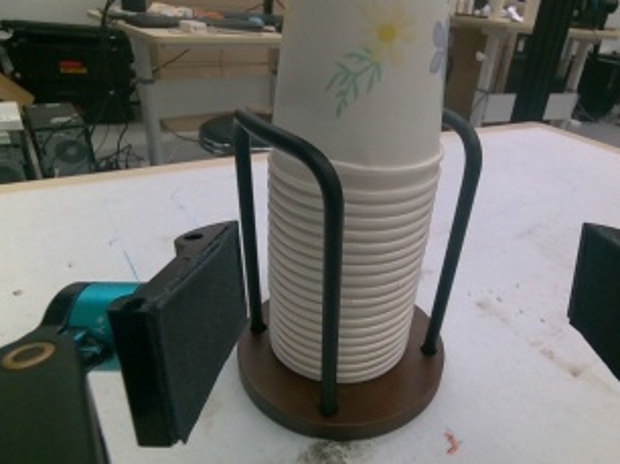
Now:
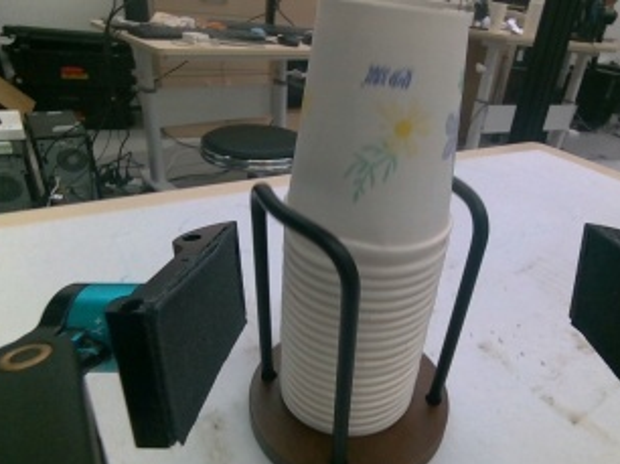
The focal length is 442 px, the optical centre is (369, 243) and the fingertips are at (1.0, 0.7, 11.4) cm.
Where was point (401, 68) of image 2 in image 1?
out of view
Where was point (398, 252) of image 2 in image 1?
[385, 173]
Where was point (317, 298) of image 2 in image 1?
[301, 229]
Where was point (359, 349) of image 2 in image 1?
[346, 283]
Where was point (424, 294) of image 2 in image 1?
[416, 225]
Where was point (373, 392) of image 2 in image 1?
[363, 334]
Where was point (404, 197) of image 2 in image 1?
[390, 111]
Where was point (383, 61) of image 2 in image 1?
out of view
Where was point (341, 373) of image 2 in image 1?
[327, 306]
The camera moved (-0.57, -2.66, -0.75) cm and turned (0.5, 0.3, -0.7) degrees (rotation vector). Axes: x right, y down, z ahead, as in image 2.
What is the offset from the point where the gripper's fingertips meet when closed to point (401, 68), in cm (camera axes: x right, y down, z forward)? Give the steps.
Match in image 1: out of view, so can't triangulate
Estimated depth ≈ 13.8 cm
Right of the camera = (x - centre x) · depth / focal length = (401 - 369) · 13.8 / 442 = 1.0 cm
Down from the camera = (y - centre y) · depth / focal length = (68 - 243) · 13.8 / 442 = -5.5 cm
Offset = (right, down, depth) - fingertips = (1.0, -5.5, 13.8) - (1.0, 0.7, 11.4) = (0.0, -6.2, 2.4) cm
Between the fingers? no
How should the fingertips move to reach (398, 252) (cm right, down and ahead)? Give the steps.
Match in image 1: (385, 173)
Lens distortion: small
With the camera's turn undone = (385, 173) rotated by (-0.5, -0.3, 0.7) degrees = (383, 177)
Parallax in y = 177 - 252 = -75 px
Pixels from centre = 177 - 243 = -66 px
Depth = (focal length · move down - pixels from centre · move ahead) / parallax = (442 · (-2.66) - (-66) · (-0.75)) / (-75) = (-1175.72 - 49.5) / (-75) = -1225.22 / (-75) = 16.3 cm
Right of the camera = (x - centre x) · depth / focal length = (398 - 369) · 16.3 / 442 = 1.1 cm
Down from the camera = (y - centre y) · depth / focal length = (252 - 243) · 16.3 / 442 = 0.3 cm
Offset = (right, down, depth) - fingertips = (1.1, 0.3, 16.3) - (1.0, 0.7, 11.4) = (0.1, -0.4, 4.9) cm
Between the fingers? no
